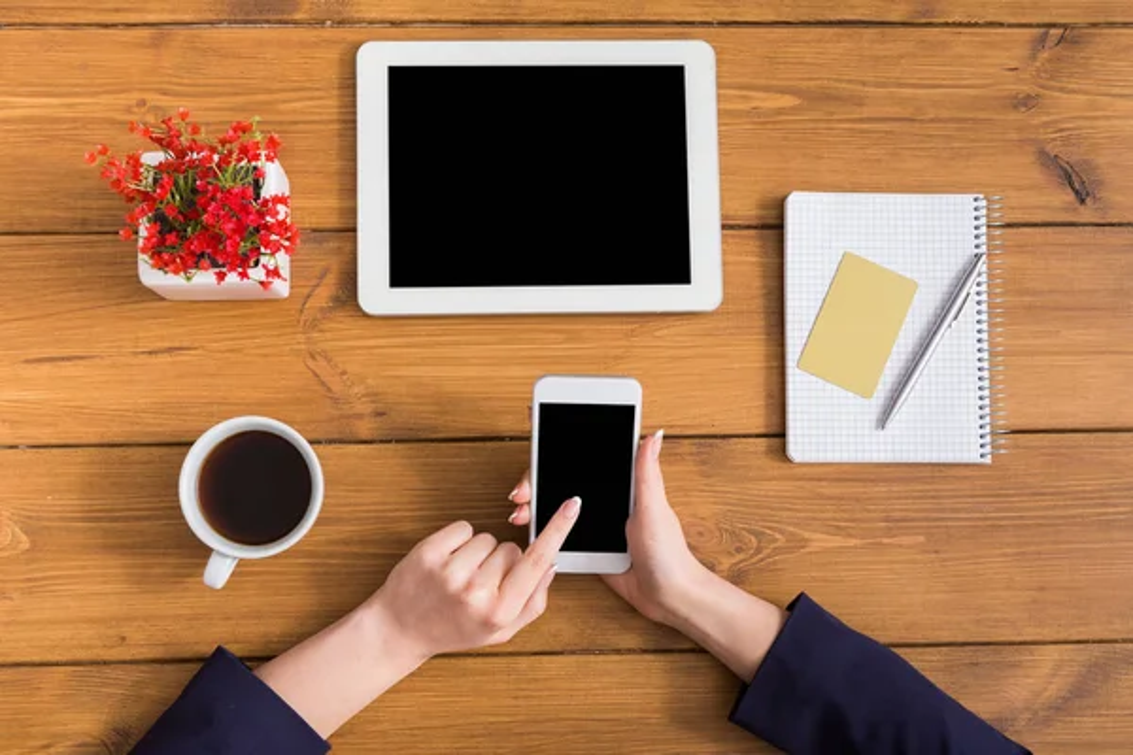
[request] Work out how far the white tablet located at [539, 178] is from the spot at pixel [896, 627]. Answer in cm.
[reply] 39.2
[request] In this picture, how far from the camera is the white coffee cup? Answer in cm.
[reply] 76.1
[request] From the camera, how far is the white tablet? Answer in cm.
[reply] 81.1
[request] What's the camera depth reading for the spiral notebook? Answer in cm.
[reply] 83.4
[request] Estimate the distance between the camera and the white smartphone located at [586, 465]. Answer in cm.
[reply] 77.9
